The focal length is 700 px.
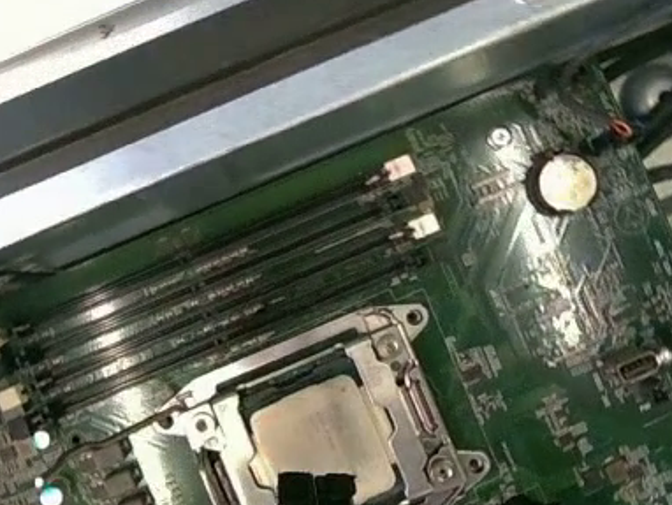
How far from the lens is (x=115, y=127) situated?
0.094m

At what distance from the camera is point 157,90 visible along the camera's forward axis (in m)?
0.093

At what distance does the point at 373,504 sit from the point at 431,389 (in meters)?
0.044

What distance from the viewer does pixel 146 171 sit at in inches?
3.72

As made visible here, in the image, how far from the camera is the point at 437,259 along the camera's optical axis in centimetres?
24.9

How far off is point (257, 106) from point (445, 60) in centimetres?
2.7

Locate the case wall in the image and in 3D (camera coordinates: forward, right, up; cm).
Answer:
[240, 36], at (9.4, -1.3, 3.0)

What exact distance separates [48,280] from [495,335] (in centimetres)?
15.7

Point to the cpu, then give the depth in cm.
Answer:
(322,431), 23.7 cm

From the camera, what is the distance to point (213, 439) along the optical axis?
239 millimetres

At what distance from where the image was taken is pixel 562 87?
24.6cm

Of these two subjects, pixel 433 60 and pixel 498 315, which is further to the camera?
pixel 498 315

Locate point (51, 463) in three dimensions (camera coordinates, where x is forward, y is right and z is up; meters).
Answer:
(0.237, -0.099, -0.074)

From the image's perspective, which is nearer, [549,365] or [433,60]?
[433,60]

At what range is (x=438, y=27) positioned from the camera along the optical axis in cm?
9.8

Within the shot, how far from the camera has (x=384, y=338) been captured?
241 millimetres

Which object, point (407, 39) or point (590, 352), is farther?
point (590, 352)

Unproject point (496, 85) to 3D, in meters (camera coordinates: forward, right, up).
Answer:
(0.249, 0.056, 0.058)
